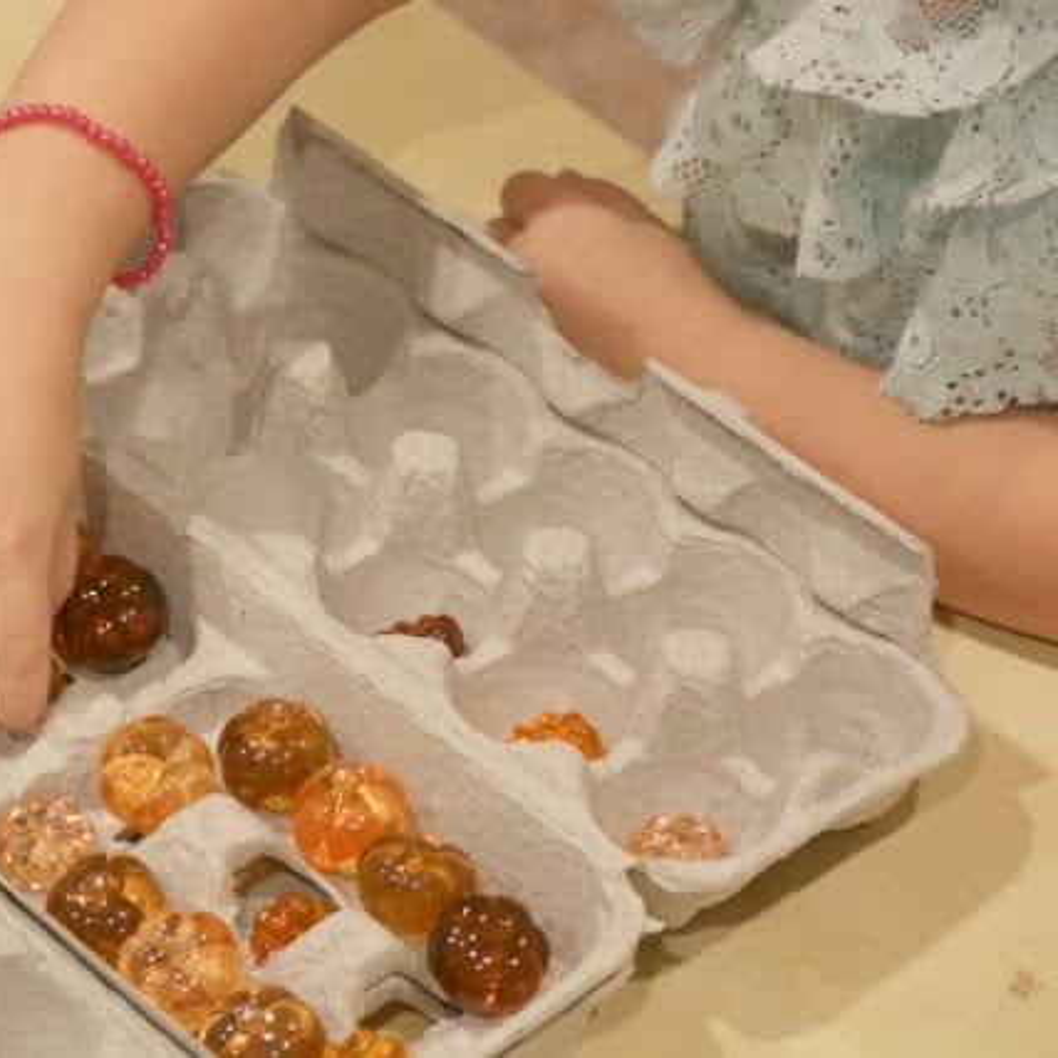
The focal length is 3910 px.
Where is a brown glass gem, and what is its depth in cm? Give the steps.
Location: (486, 955)
Opposite edges: (459, 900), (516, 1009)
Span in pixels = sqrt((516 - 459)**2 + (1009 - 900)**2) = 123 px
True span ~ 2.6 cm
Distance from the camera = focal length * true span / span in pixels = 3910 * 2.6 / 123 = 82.7 cm
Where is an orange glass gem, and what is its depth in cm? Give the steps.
Location: (182, 962)
Opposite edges: (130, 937), (236, 989)
Span in pixels = sqrt((236 - 130)**2 + (989 - 937)**2) = 118 px
True span ~ 2.5 cm
Distance from the camera = focal length * true span / span in pixels = 3910 * 2.5 / 118 = 82.8 cm
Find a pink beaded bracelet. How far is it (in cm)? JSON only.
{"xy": [92, 137], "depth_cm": 92.0}
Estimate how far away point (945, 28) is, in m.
0.919
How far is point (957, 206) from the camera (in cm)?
93.4
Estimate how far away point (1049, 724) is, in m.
0.933
